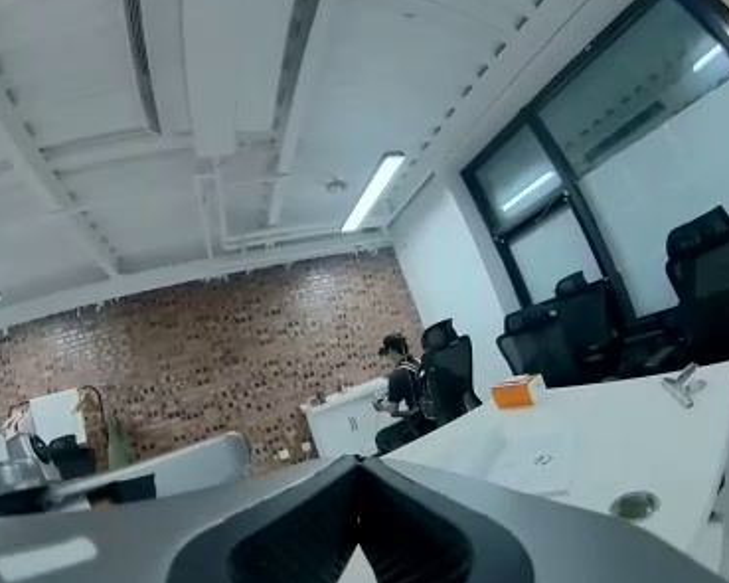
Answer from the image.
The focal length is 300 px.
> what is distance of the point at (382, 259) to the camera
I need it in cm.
394 cm
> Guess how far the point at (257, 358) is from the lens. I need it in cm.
295 cm
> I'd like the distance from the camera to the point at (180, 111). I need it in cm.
133 cm
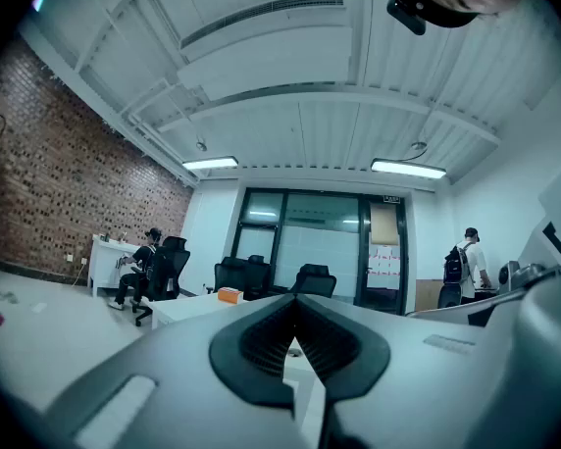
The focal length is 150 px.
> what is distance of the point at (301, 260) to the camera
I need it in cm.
269 cm
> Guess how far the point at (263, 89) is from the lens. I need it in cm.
134 cm
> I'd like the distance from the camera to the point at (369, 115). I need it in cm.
137 cm
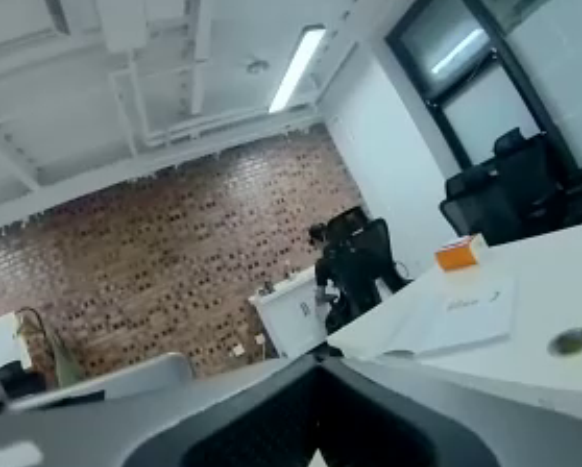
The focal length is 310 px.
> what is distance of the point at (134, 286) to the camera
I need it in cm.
291 cm
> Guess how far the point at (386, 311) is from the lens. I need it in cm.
91 cm
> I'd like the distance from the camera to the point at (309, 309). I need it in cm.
294 cm
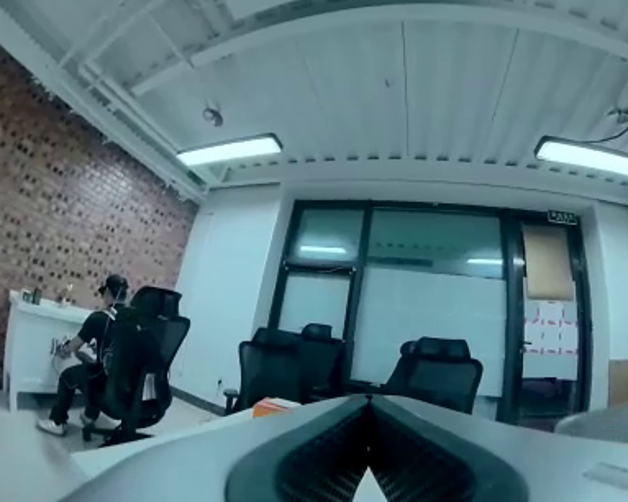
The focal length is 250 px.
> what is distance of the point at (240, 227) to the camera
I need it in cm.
297 cm
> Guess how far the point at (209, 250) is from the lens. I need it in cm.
303 cm
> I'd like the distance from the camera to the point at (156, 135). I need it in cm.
230 cm
